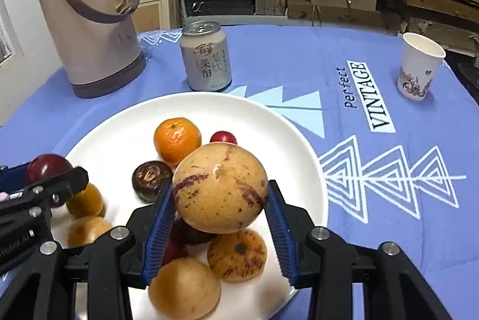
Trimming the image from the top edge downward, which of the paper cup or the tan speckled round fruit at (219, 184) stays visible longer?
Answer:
the tan speckled round fruit
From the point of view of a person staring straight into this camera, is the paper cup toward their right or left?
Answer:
left
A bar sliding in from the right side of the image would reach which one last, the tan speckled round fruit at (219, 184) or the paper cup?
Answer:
the tan speckled round fruit
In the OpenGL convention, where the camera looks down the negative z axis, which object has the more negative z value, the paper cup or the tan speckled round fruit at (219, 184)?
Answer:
the paper cup
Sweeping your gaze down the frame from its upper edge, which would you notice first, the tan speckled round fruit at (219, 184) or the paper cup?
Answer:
the paper cup
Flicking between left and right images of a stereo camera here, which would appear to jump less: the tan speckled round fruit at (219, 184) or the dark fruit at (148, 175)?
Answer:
the dark fruit
